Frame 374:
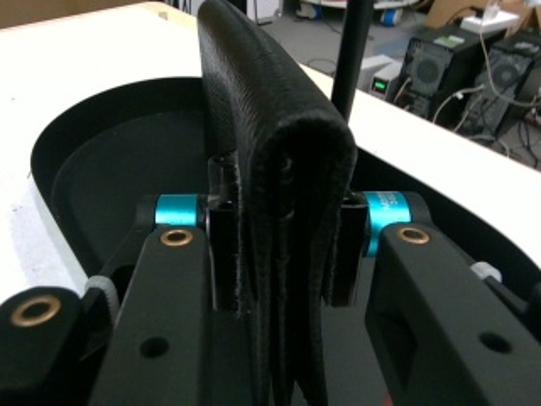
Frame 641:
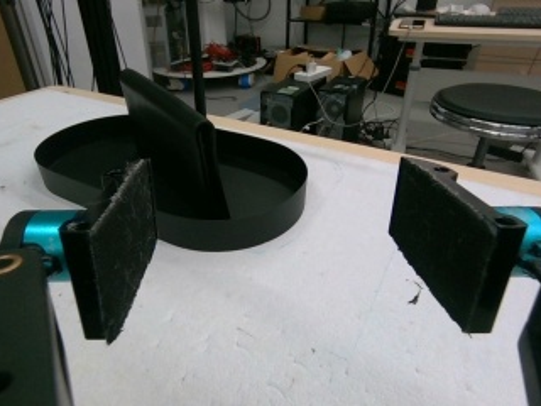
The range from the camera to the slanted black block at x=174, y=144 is 0.296 m.
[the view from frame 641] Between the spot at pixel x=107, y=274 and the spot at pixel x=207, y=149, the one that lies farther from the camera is the spot at pixel x=207, y=149.
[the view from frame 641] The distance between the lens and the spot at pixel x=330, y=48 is 2.971 m.
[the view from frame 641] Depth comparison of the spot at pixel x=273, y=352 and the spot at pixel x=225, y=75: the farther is the spot at pixel x=225, y=75.
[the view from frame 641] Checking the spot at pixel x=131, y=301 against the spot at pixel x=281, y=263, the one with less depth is the spot at pixel x=131, y=301.
